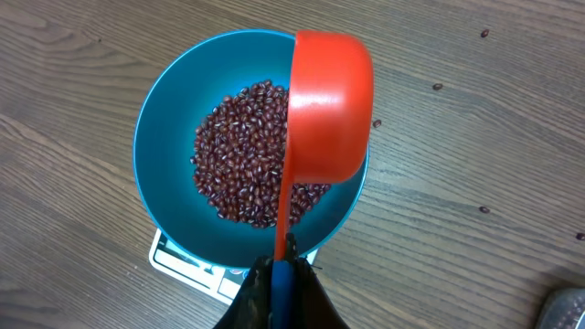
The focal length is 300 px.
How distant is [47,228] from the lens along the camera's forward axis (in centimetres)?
32.8

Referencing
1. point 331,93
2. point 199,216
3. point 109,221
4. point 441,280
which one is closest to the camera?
point 331,93

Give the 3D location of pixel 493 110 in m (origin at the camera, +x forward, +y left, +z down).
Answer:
(0.285, -0.196, -0.052)

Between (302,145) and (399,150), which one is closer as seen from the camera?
(302,145)

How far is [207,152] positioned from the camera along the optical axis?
261 millimetres

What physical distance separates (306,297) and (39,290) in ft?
1.293

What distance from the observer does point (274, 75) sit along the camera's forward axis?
25.4 centimetres

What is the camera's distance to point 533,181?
0.901ft

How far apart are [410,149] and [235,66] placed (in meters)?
0.182

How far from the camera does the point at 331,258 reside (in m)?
0.290

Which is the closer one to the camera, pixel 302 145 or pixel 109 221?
pixel 302 145

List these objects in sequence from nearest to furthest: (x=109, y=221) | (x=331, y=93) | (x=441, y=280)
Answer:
(x=331, y=93)
(x=441, y=280)
(x=109, y=221)

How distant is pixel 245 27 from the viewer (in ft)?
1.057

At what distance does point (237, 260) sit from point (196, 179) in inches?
3.47

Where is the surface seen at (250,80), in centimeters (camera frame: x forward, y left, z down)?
(26.1, 3.4, -7.3)

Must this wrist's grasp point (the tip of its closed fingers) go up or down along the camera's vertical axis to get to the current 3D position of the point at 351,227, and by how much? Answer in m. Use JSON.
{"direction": "down", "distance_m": 0.027}

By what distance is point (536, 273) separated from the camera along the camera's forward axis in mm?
267

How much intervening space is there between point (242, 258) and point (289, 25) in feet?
0.794

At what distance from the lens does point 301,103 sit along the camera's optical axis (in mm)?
97

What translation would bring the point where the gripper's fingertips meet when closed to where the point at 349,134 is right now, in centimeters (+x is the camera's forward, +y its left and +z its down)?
(0.6, -2.0, -4.5)

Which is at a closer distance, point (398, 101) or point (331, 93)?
point (331, 93)

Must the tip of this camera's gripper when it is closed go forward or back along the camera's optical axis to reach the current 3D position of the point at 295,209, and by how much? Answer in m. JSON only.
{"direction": "forward", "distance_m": 0.155}

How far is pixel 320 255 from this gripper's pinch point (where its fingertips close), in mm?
206

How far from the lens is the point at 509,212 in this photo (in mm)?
275

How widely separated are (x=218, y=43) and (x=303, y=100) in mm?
147

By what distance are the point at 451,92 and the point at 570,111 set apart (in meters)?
0.108

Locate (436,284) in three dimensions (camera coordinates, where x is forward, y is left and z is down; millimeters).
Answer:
(277, -137, 114)
